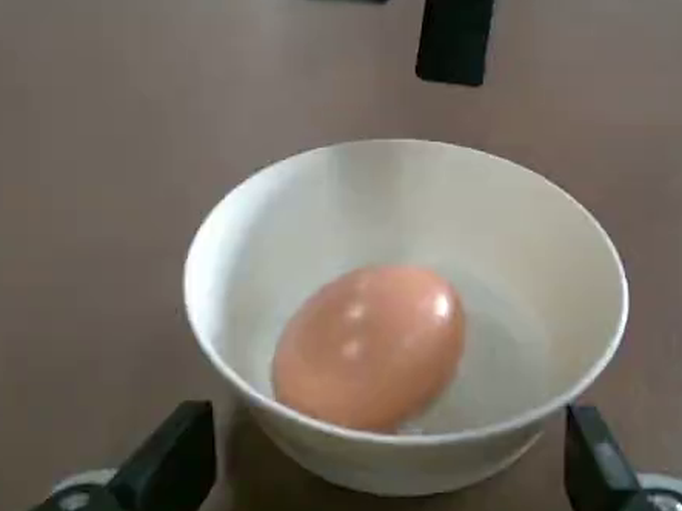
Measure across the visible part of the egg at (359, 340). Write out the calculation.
True size ≈ 5.2 cm
Edges: (289, 320), (456, 369)
Apparent size = √((456 - 289)² + (369 - 320)²) = 174 px
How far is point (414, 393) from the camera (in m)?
0.163
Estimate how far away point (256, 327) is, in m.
0.185
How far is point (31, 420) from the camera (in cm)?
17.1
